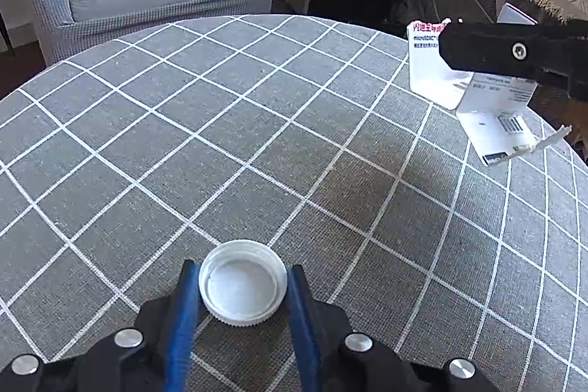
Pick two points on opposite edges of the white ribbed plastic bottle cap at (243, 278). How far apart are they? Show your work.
True span ≈ 3.1 cm
Edge pixels: (243, 239), (243, 326)
Apparent span = 326 - 239 = 87 px
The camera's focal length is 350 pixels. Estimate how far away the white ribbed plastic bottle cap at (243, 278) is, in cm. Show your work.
Distance = focal length · true span / apparent span = 350 · 3.1 / 87 = 12.5 cm
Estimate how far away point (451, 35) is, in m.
0.107
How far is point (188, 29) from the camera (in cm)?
24.7
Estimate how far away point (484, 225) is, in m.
0.147
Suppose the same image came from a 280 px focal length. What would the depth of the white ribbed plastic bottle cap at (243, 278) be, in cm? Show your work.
Distance = focal length · true span / apparent span = 280 · 3.1 / 87 = 10.0 cm
